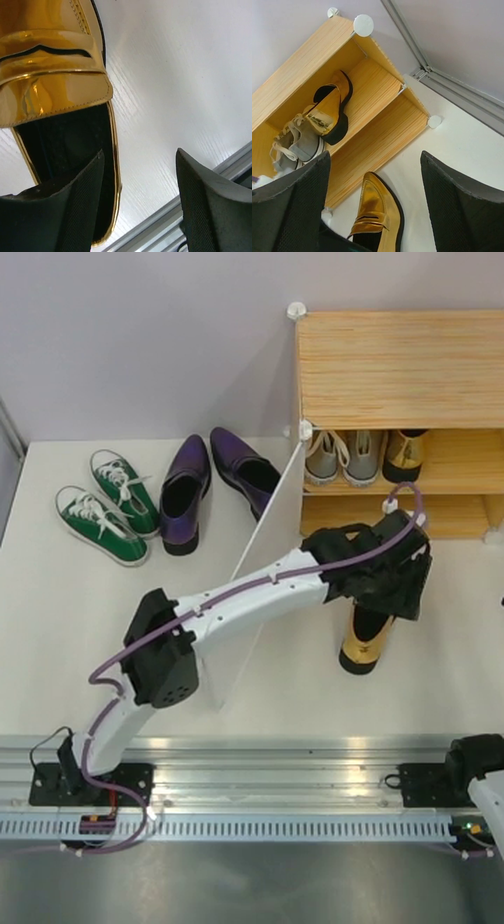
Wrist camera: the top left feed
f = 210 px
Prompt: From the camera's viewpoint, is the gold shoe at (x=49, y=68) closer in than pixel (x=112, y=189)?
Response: Yes

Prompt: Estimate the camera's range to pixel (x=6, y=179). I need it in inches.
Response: ~9.1 inches

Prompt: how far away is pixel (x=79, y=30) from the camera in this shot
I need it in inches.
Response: ~5.9 inches

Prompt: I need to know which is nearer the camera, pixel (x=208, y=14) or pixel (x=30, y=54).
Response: Pixel (x=30, y=54)

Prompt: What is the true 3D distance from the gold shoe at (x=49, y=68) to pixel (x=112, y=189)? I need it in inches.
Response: ~4.1 inches

